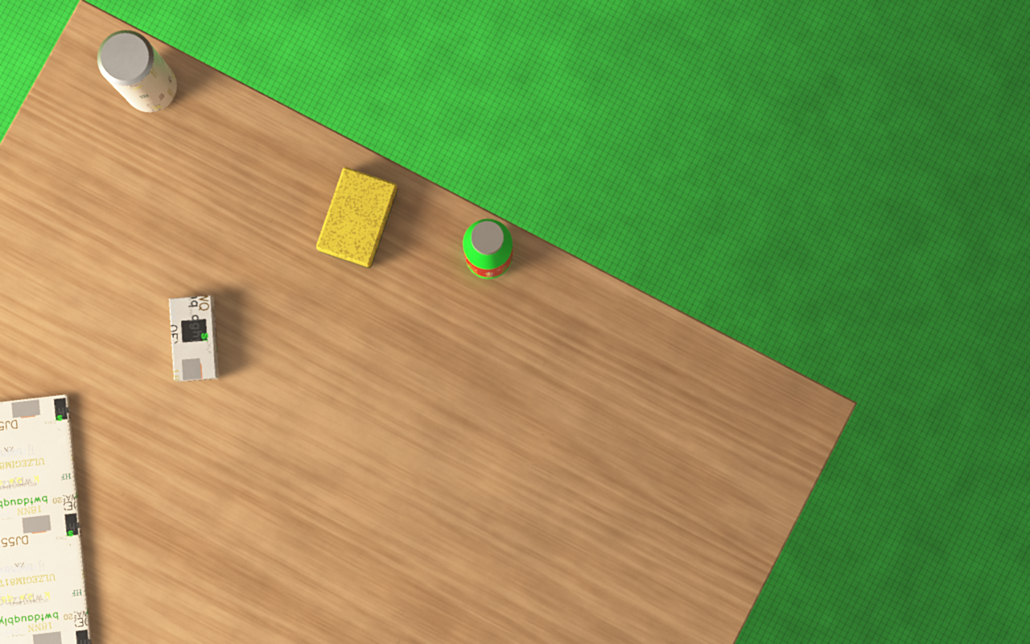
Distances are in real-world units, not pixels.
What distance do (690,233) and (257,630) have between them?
101.5 centimetres

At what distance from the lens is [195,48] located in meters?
2.696

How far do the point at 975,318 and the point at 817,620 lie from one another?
0.468 meters

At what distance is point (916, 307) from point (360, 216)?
3.406ft

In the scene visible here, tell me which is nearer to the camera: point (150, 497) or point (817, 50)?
point (150, 497)

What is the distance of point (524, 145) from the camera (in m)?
2.684

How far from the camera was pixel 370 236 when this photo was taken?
6.250 feet

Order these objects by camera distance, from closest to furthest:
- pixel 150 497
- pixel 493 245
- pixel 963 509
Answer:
pixel 493 245, pixel 150 497, pixel 963 509

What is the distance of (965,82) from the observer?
2.693 meters

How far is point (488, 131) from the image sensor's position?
105.74 inches

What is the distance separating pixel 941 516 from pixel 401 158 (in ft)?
2.917

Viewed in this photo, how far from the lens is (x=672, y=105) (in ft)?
8.824

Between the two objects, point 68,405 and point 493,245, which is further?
point 68,405

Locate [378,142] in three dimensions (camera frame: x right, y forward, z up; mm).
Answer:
(-189, 2684, 248)

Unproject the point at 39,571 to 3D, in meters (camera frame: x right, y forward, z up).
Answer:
(-0.464, 1.891, -0.243)

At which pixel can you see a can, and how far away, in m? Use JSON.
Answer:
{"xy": [137, 71], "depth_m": 1.809}

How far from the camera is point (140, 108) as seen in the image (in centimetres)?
192.1

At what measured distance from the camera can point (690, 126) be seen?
2687 millimetres

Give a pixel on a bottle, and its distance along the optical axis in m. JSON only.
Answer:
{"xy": [488, 248], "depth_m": 1.790}
